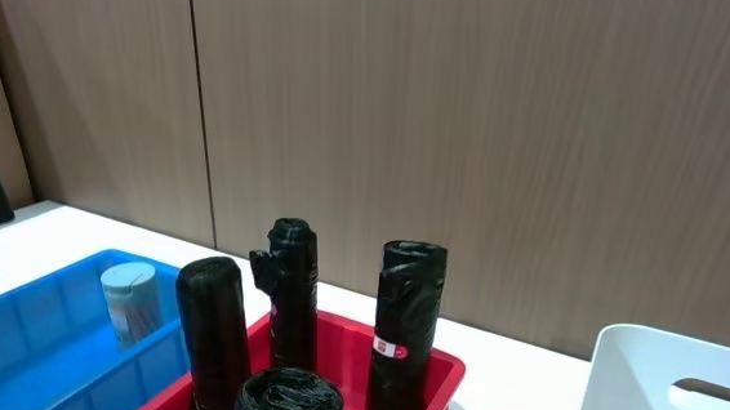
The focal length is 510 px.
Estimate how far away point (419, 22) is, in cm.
47.3
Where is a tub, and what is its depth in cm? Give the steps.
Position in the image: (128, 301)
Endpoints: (107, 309), (157, 297)
Apparent size = √((157 − 107)² + (309 − 297)²) = 51 px
Real size ≈ 4.6 cm
Depth = focal length × real size / apparent size = 510 × 4.6 / 51 = 46.0 cm
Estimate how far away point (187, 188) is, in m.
0.713
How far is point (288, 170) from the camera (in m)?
0.617
